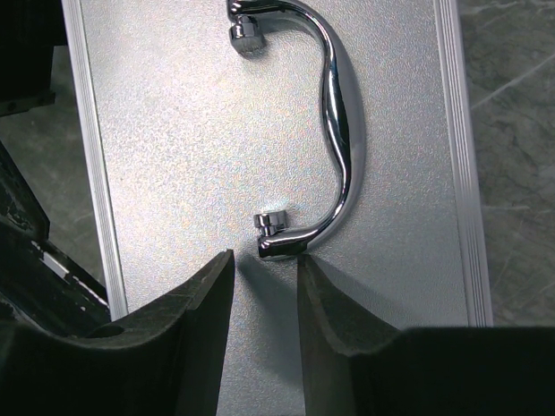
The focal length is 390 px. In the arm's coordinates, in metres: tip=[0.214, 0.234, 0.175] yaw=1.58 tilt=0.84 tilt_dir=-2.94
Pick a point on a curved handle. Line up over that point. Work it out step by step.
Curved handle: pixel (283, 241)
Where the gripper would land: (264, 261)
Offset right in the picture ≈ 0.007 m
Offset up in the picture ≈ 0.008 m
Picture right, in the arm's axes = (cos(yaw), sin(yaw)) = (cos(1.58), sin(1.58)) = (-0.009, 1.000)
Picture up, in the arm's axes = (-sin(yaw), cos(yaw)) = (-1.000, -0.009)
Move = offset right × picture right + offset up × picture up = 0.007 × (-0.009, 1.000) + 0.008 × (-1.000, -0.009) = (-0.008, 0.007) m
New position = tip + move = (0.214, 0.234) + (-0.008, 0.007) = (0.206, 0.241) m
Distance to move = √((-0.008)² + 0.007²) = 0.011 m
Lined up already (within 0.02 m)? 0.011 < 0.02, so yes
